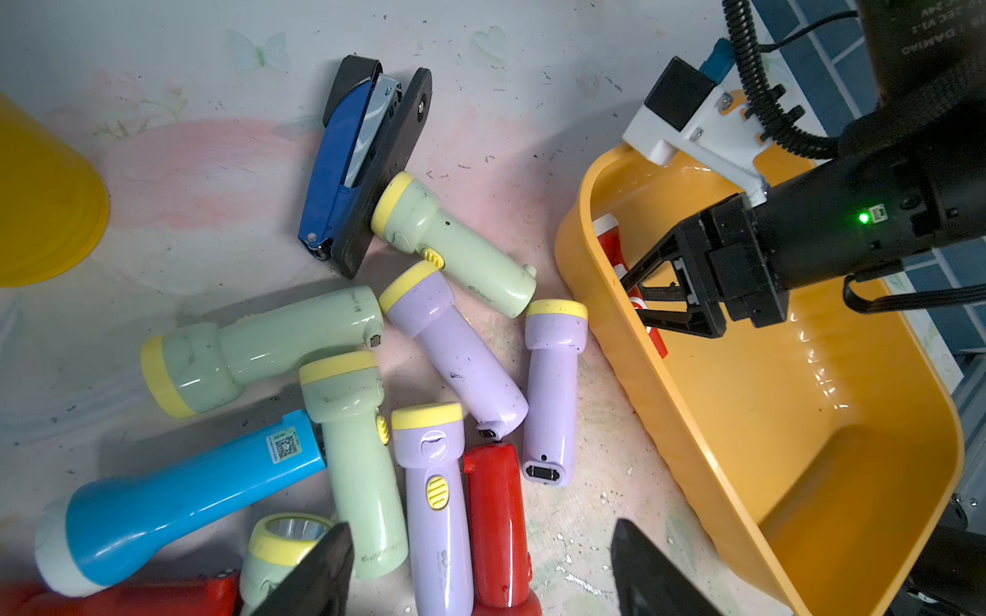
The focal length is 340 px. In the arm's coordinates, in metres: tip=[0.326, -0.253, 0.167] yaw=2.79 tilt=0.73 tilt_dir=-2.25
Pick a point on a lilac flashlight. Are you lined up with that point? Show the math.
Lilac flashlight: at (437, 506)
Going straight down, the gripper lands at: (426, 463)
Offset right in the image ≈ 0.009 m
Offset up in the image ≈ -0.023 m
Image right, in the arm's axes = (cos(yaw), sin(yaw)) = (cos(2.79), sin(2.79)) = (-0.939, 0.344)
Image up, in the arm's axes = (-sin(yaw), cos(yaw)) = (-0.344, -0.939)
Move = offset right × image right + offset up × image up = 0.009 × (-0.939, 0.344) + (-0.023) × (-0.344, -0.939) = (-0.001, 0.025) m
Goal = tip + move = (0.326, -0.253) + (-0.001, 0.025) = (0.325, -0.228) m
Length of the move = √((-0.001)² + 0.025²) = 0.025 m
Lined up (within 0.02 m)? 0.025 ≥ 0.02, so no
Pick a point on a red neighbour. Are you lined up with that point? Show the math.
Red neighbour: at (498, 523)
Going straight down, the gripper lands at: (426, 463)
Offset right in the image ≈ 0.047 m
Offset up in the image ≈ -0.036 m
Image right, in the arm's axes = (cos(yaw), sin(yaw)) = (cos(2.79), sin(2.79)) = (-0.939, 0.344)
Image up, in the arm's axes = (-sin(yaw), cos(yaw)) = (-0.344, -0.939)
Move = offset right × image right + offset up × image up = 0.047 × (-0.939, 0.344) + (-0.036) × (-0.344, -0.939) = (-0.032, 0.050) m
Goal = tip + move = (0.326, -0.253) + (-0.032, 0.050) = (0.294, -0.203) m
Length of the move = √((-0.032)² + 0.050²) = 0.059 m
Lined up (within 0.02 m)? 0.059 ≥ 0.02, so no
